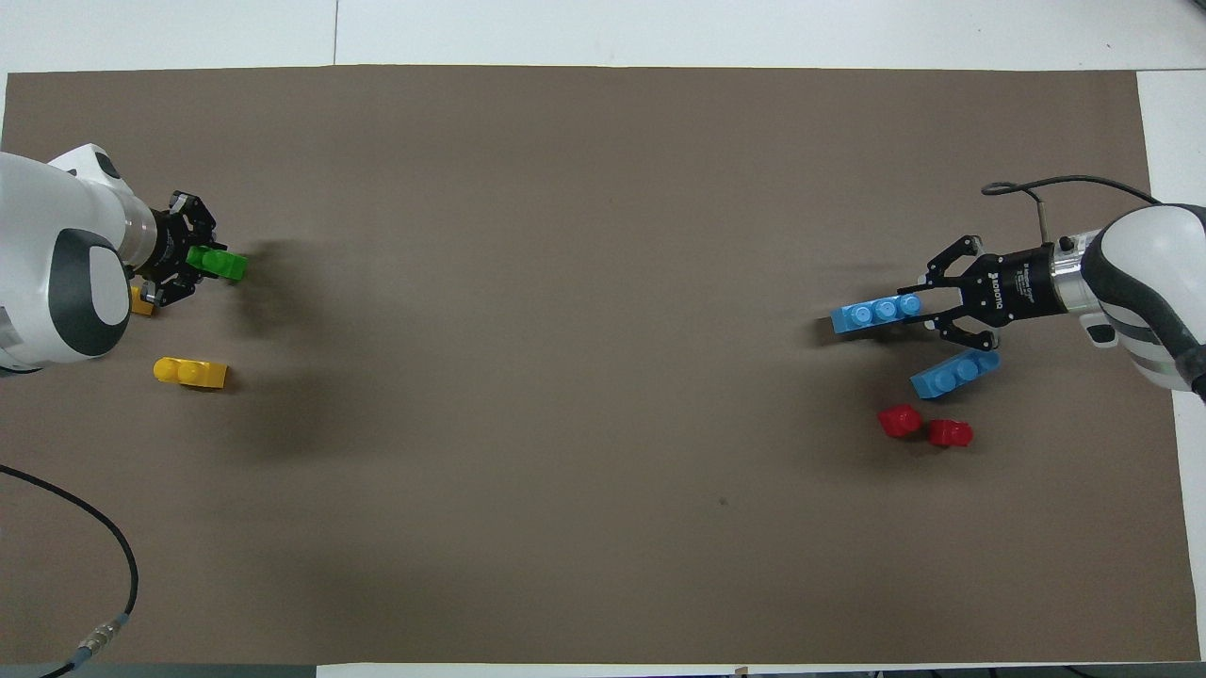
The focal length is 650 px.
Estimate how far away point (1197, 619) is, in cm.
81.5
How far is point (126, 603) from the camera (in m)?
0.819
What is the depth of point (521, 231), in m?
0.877
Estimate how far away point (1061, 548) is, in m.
0.821
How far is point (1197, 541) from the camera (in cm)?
82.0
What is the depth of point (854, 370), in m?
0.851
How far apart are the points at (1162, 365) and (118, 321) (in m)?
0.909
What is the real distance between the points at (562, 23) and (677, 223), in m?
0.332
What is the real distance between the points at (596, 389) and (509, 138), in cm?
36.6
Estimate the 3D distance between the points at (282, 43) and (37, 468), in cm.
65.3
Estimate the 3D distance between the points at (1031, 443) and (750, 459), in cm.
36.8
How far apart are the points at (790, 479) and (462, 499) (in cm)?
42.7
